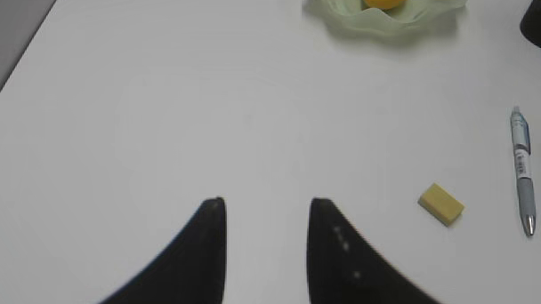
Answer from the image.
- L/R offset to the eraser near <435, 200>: Right 0.152 m
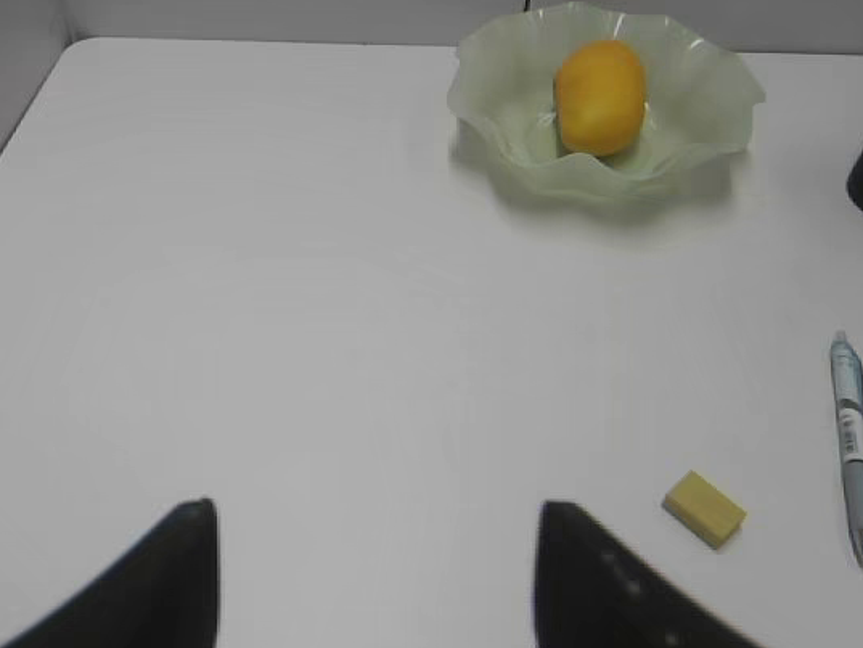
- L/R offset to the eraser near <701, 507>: Right 0.160 m
